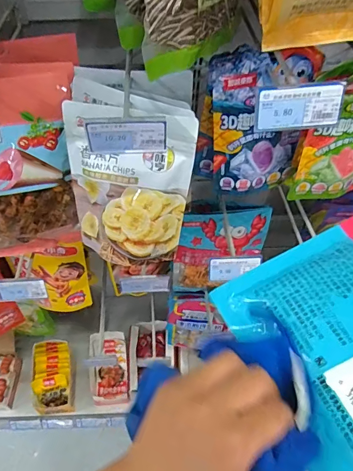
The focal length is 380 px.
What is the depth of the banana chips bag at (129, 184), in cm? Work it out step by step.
Opposite edges: (119, 107), (119, 263)
Actual span ~ 20.6 cm
Apparent span = 263 - 107 = 156 px
Distance = focal length * actual span / apparent span = 380 * 20.6 / 156 = 50.2 cm
